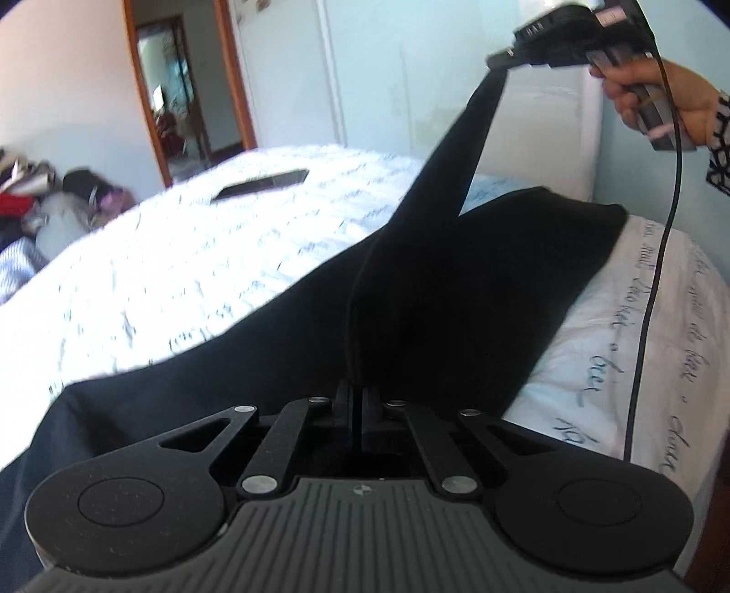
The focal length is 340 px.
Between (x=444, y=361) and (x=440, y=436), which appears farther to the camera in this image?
(x=444, y=361)

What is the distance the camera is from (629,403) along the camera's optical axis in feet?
0.451

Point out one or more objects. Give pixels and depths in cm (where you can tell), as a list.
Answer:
- white bedspread (192, 283): 30.5 cm
- black cable (660, 256)

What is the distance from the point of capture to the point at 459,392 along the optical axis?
0.163 m

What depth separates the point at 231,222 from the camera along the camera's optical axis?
40.1 cm

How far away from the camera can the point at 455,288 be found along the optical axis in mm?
227

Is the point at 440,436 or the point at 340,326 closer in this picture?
the point at 440,436

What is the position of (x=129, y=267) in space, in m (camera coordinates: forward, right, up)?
(0.363, -0.300, 0.047)

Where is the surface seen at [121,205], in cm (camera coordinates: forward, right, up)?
(179.0, -161.0, 66.5)

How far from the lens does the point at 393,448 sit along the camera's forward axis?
0.296 feet

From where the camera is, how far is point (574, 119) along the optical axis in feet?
1.479

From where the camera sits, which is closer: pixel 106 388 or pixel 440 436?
pixel 440 436

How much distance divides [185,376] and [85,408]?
90 millimetres

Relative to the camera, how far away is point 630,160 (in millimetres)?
422

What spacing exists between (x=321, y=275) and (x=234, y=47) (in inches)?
63.87

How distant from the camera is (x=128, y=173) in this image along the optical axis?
192.5 cm

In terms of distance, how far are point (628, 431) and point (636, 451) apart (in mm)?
12

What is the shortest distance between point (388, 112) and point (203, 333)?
77.2 cm
